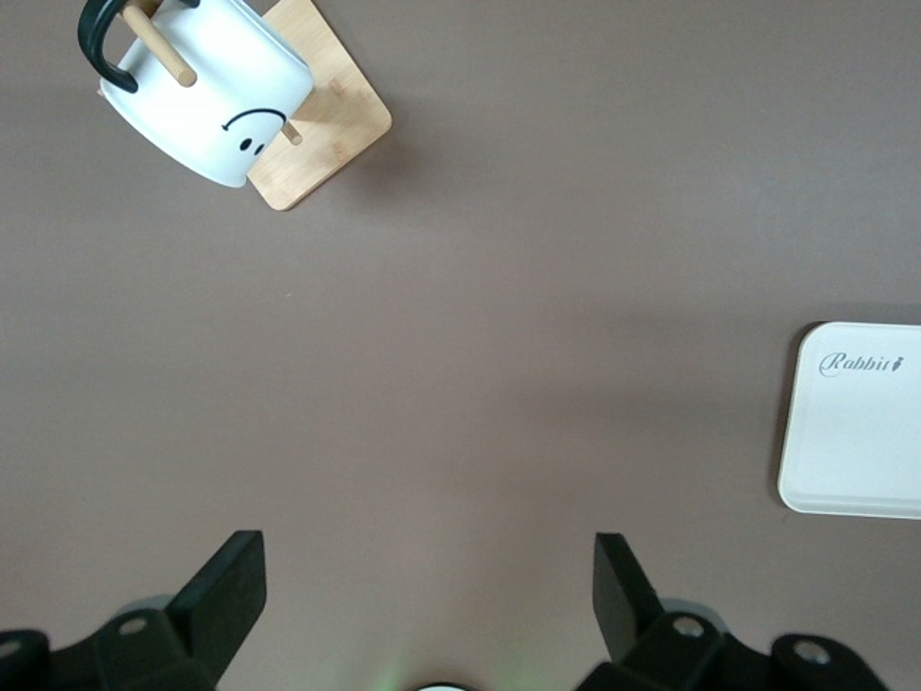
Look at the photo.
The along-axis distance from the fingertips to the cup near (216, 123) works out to 17.1 centimeters.
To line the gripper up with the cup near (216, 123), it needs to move 13.3 centimeters left.
